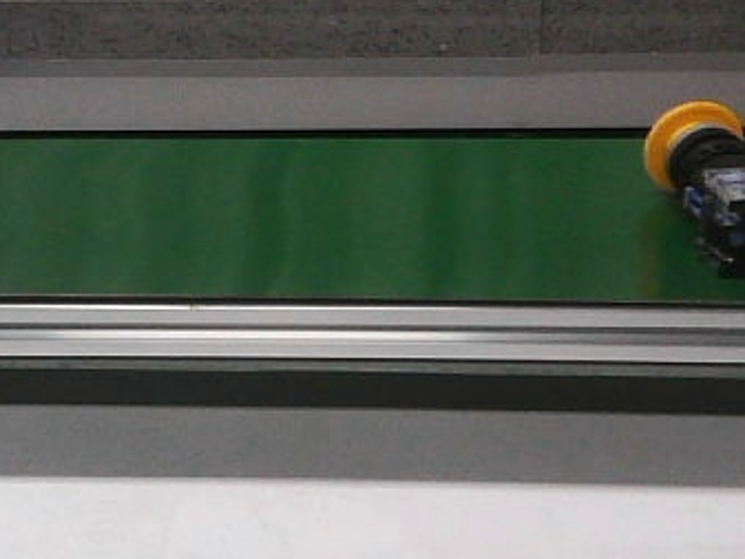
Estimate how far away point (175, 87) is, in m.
0.690
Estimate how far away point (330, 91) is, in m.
0.691
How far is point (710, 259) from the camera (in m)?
0.374
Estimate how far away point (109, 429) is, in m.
0.408
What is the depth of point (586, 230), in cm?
39.8
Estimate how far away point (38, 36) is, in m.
0.662
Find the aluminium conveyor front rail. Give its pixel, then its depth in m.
(18, 334), 0.369 m
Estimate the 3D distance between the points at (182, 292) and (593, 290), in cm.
13.6
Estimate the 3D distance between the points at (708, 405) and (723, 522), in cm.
6.8
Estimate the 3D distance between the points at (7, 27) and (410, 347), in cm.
41.0
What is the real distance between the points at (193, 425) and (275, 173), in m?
0.112
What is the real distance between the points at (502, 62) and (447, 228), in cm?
29.6
